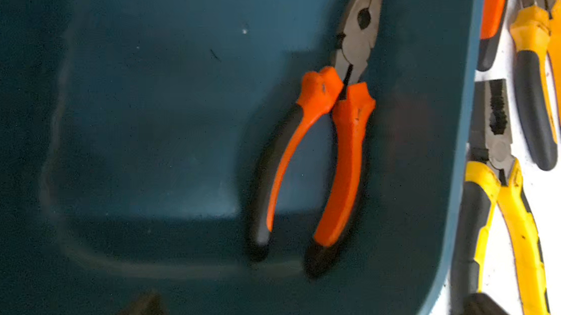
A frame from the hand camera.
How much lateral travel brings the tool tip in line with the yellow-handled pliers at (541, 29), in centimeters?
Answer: Roughly 15.0 cm right.
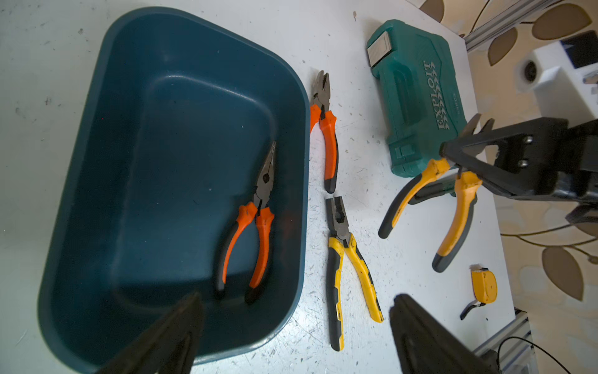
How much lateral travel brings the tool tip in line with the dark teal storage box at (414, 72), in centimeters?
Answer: Roughly 19.4 cm right.
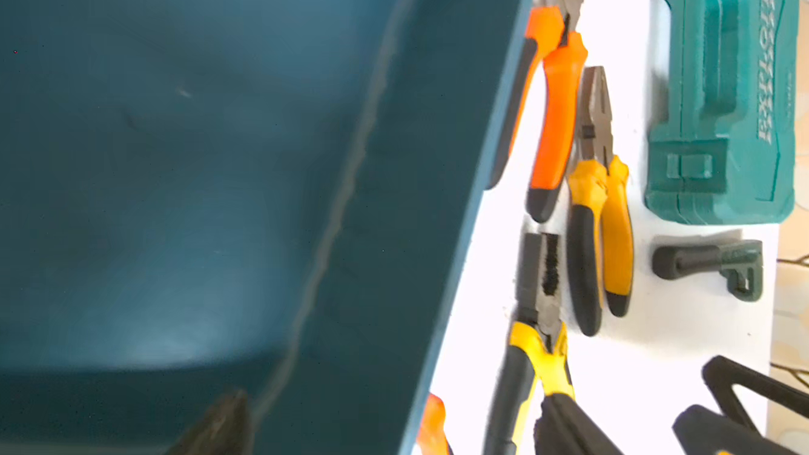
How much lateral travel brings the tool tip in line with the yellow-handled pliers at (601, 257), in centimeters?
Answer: Roughly 13.8 cm right.
